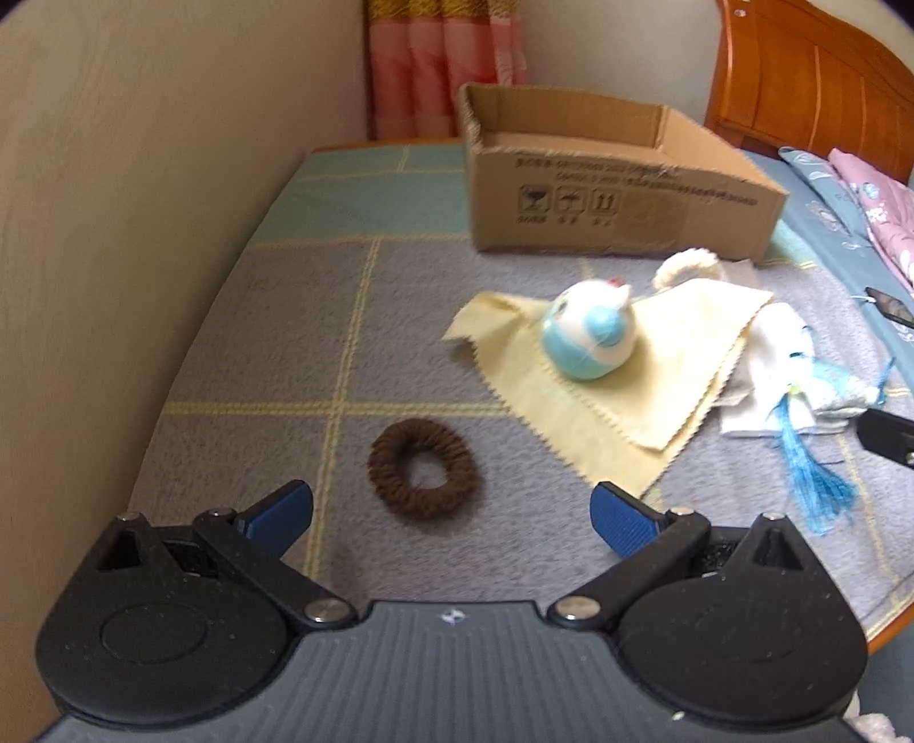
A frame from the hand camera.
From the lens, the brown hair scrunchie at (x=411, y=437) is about 17.9 centimeters away.
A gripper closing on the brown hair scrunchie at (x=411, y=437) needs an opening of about 4.1 centimeters.
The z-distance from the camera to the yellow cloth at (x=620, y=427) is 19.1 centimeters.
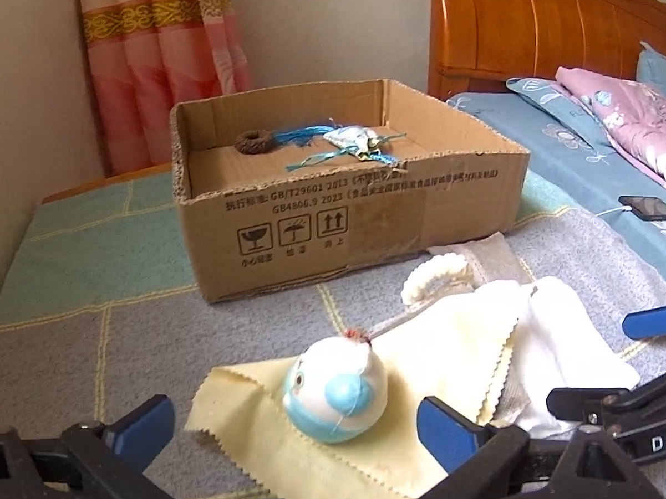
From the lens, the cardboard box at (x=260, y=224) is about 23.1 centimeters away.
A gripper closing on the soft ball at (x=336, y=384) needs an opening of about 4.7 centimeters.
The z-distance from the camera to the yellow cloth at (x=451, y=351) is 18.6 centimeters.
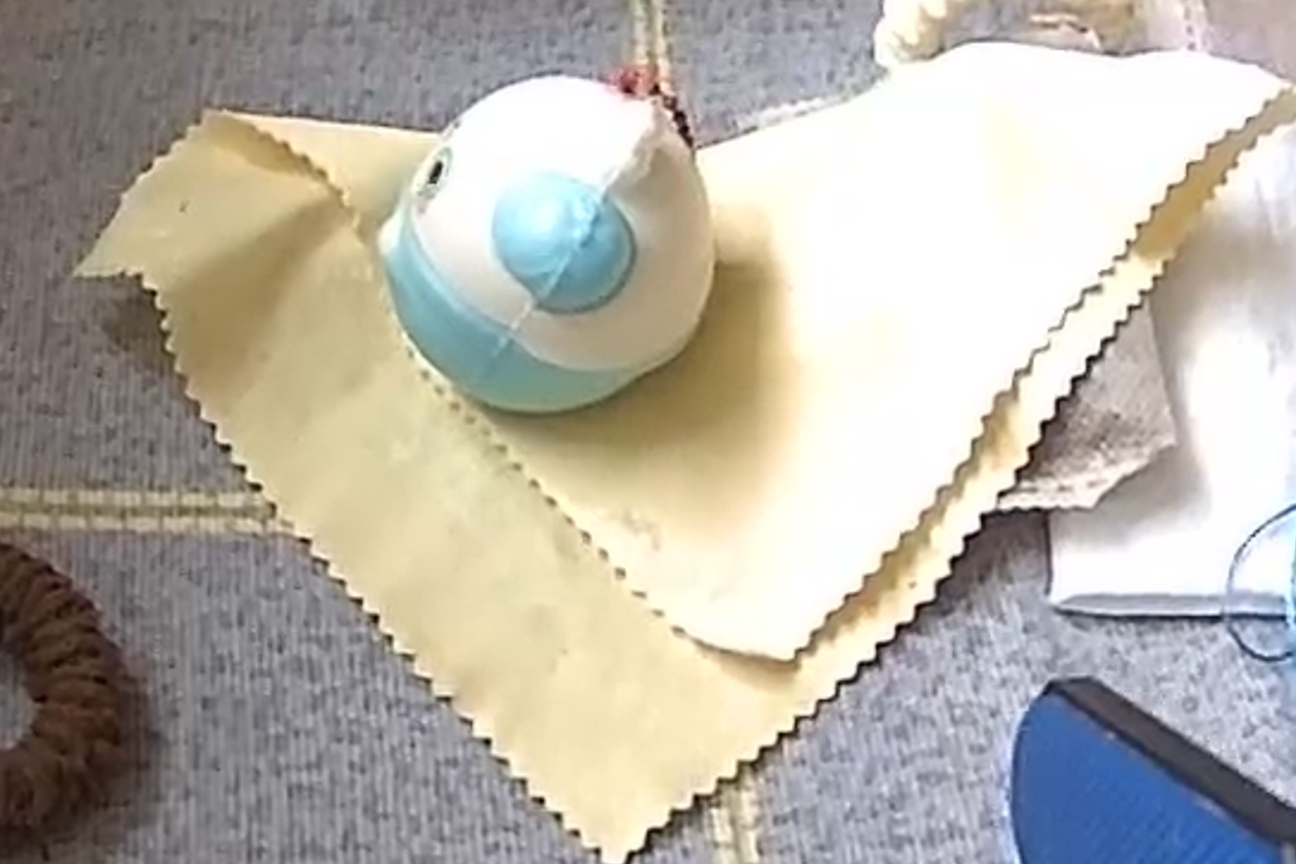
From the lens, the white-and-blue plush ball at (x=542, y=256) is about 23.1 centimeters away.
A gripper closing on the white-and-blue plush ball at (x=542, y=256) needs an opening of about 4.6 centimeters.
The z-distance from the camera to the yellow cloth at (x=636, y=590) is 24.6 centimeters.
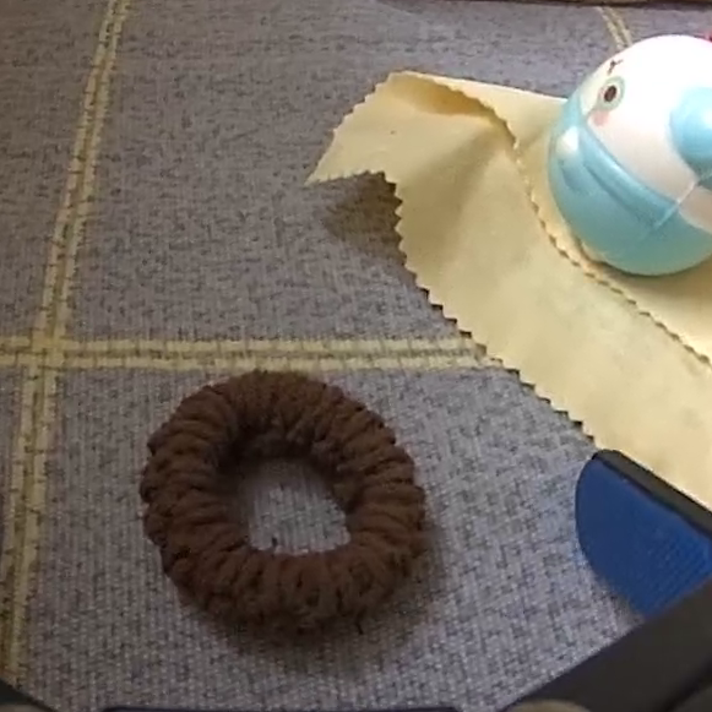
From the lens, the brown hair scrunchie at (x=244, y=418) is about 14.6 centimeters away.
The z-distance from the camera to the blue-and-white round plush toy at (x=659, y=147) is 15.5 centimeters.
